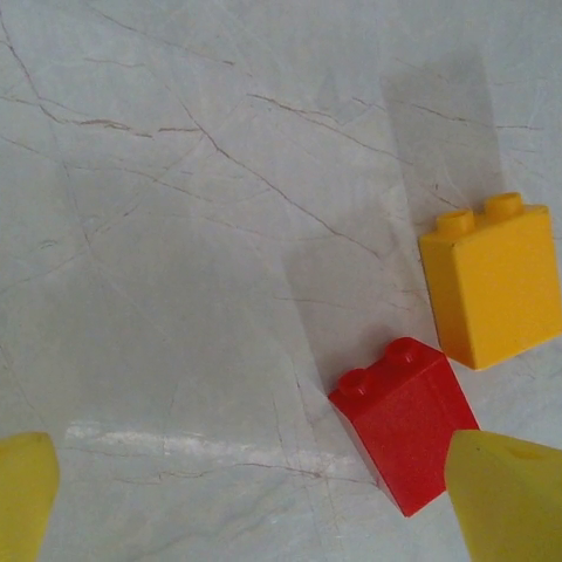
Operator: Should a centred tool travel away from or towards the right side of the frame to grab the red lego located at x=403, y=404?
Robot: towards
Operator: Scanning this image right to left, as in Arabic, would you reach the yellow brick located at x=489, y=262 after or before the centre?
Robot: before
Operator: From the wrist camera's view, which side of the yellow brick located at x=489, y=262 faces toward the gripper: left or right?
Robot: left
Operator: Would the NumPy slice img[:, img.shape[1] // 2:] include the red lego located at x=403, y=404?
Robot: yes
